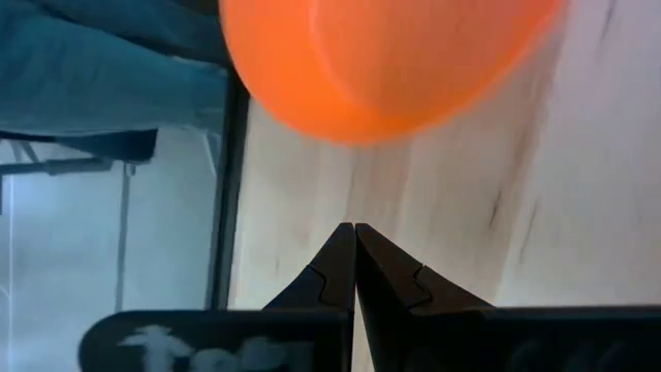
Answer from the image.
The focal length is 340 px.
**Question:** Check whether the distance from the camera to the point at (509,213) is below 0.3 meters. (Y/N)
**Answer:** Y

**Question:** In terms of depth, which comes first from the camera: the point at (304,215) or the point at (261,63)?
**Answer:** Looking at the point at (304,215) and the point at (261,63), the camera sits closer to the point at (261,63).

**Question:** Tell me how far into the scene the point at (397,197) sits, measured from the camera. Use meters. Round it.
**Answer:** The depth of the point at (397,197) is 0.15 meters.

